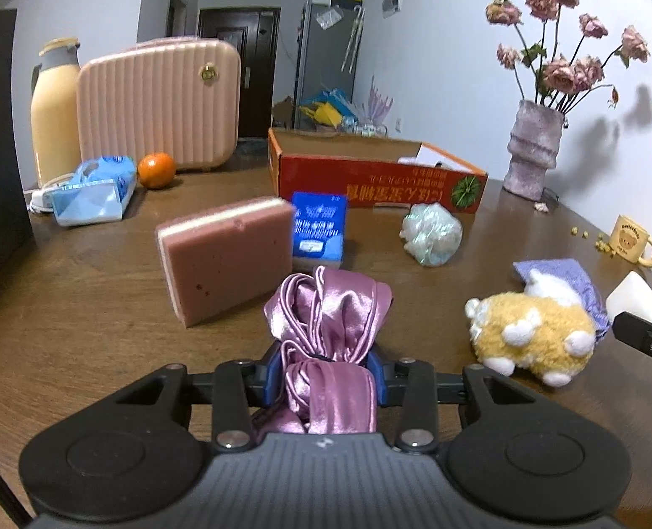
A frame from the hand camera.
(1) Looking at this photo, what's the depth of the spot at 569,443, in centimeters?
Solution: It's 4.4 cm away.
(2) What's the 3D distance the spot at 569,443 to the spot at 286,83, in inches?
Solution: Approximately 195.2 in.
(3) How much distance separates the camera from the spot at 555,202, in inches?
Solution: 26.8 in.
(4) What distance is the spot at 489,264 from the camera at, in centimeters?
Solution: Depth: 33.7 cm.
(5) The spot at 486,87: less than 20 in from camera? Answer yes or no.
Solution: No.
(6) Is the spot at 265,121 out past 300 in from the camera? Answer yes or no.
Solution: No.
